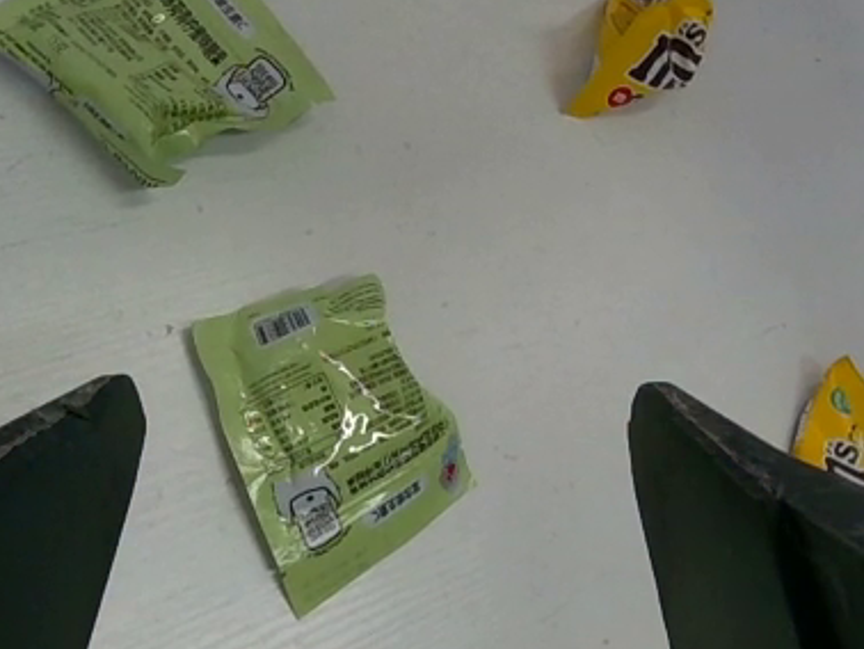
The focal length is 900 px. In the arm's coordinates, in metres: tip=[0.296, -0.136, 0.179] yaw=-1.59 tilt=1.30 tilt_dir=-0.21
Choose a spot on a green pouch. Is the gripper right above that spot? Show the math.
Green pouch: at (346, 451)
Where the gripper would land: (110, 506)
Error right in the picture: about 0.074 m
Error up in the picture: about 0.023 m
Picture right, in the arm's axes = (cos(yaw), sin(yaw)) = (cos(-1.59), sin(-1.59)) = (-0.019, -1.000)
Picture up, in the arm's axes = (-sin(yaw), cos(yaw)) = (1.000, -0.019)
Move = error right * picture right + error up * picture up = 0.074 * (-0.019, -1.000) + 0.023 * (1.000, -0.019) = (0.022, -0.074) m
Goal = tip + move = (0.296, -0.136) + (0.022, -0.074) = (0.318, -0.210) m
Length of the move = sqrt(0.022^2 + (-0.074)^2) = 0.077 m
Lined up (within 0.02 m)? 0.077 >= 0.02, so no
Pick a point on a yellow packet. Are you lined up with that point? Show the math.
Yellow packet: at (654, 21)
Where the gripper would land: (110, 506)
Error right in the picture: about 0.201 m
Error up in the picture: about 0.225 m
Picture right, in the arm's axes = (cos(yaw), sin(yaw)) = (cos(-1.59), sin(-1.59)) = (-0.019, -1.000)
Picture up, in the arm's axes = (-sin(yaw), cos(yaw)) = (1.000, -0.019)
Move = error right * picture right + error up * picture up = 0.201 * (-0.019, -1.000) + 0.225 * (1.000, -0.019) = (0.221, -0.205) m
Goal = tip + move = (0.296, -0.136) + (0.221, -0.205) = (0.517, -0.341) m
Length of the move = sqrt(0.221^2 + (-0.205)^2) = 0.301 m
Lined up (within 0.02 m)? 0.301 >= 0.02, so no
